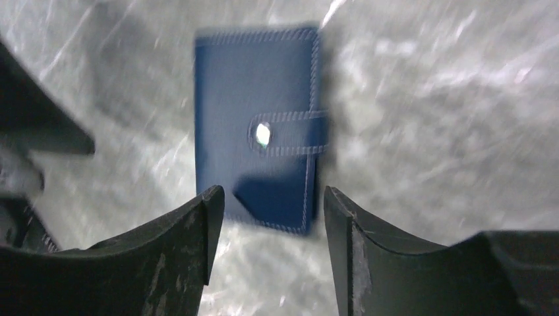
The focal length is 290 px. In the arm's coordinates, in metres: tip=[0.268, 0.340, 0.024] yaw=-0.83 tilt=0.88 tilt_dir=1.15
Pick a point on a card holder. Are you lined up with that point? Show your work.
Card holder: at (261, 120)
Going straight down, the gripper lands at: (278, 190)
Offset right in the picture ≈ -0.008 m
Offset up in the picture ≈ 0.037 m
Picture right, in the arm's axes = (cos(yaw), sin(yaw)) = (cos(-0.83), sin(-0.83)) = (0.675, -0.738)
Picture up, in the arm's axes = (-sin(yaw), cos(yaw)) = (0.738, 0.675)
Move = offset right × picture right + offset up × picture up = -0.008 × (0.675, -0.738) + 0.037 × (0.738, 0.675) = (0.022, 0.031) m
Goal = tip + move = (0.268, 0.340) + (0.022, 0.031) = (0.290, 0.371) m
Length of the move = √(0.022² + 0.031²) = 0.038 m
Lined up (within 0.02 m)? 0.038 ≥ 0.02, so no
